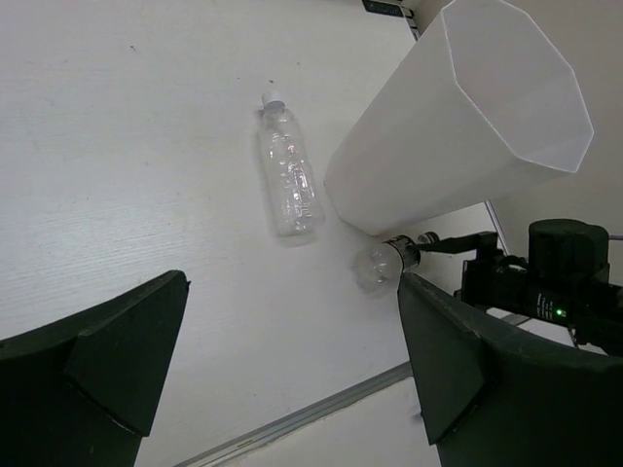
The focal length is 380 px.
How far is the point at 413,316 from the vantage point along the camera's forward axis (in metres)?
0.128

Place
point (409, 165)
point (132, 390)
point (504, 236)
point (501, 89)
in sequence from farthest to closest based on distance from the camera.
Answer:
point (504, 236)
point (501, 89)
point (409, 165)
point (132, 390)

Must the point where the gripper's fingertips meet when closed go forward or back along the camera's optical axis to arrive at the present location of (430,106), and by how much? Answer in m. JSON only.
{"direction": "forward", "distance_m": 0.215}

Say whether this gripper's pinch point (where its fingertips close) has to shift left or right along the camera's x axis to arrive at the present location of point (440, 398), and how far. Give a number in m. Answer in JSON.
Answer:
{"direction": "right", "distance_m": 0.042}

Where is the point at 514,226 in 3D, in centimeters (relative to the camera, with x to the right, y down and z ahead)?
(43.4, -2.3, 78.4)

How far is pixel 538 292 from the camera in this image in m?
0.435

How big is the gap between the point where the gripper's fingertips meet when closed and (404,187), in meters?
0.335

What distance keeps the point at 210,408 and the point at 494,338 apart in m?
0.416

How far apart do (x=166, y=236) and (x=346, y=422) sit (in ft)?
1.075

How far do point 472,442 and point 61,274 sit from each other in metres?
0.438

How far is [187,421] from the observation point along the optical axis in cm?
41.6

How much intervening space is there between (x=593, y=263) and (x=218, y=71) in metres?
0.540

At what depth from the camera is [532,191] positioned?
0.741 m

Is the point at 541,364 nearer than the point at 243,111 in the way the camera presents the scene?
Yes

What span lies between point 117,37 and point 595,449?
2.055 ft

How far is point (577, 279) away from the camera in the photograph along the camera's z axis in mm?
397

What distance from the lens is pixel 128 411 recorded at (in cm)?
10.3

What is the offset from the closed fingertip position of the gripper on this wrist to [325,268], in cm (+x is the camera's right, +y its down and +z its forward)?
(3.6, 2.8, 40.2)

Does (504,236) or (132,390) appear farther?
(504,236)

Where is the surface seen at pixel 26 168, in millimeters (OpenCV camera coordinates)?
(-309, -76, 421)

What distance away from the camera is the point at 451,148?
0.372m

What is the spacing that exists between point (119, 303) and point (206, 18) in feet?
2.004

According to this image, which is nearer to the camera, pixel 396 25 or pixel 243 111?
pixel 243 111

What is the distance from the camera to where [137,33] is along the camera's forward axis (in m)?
0.531

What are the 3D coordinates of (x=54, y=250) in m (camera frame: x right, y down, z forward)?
(-0.270, 0.014, 0.410)

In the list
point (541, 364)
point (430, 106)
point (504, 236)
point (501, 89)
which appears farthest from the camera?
point (504, 236)

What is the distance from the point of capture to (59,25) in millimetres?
486
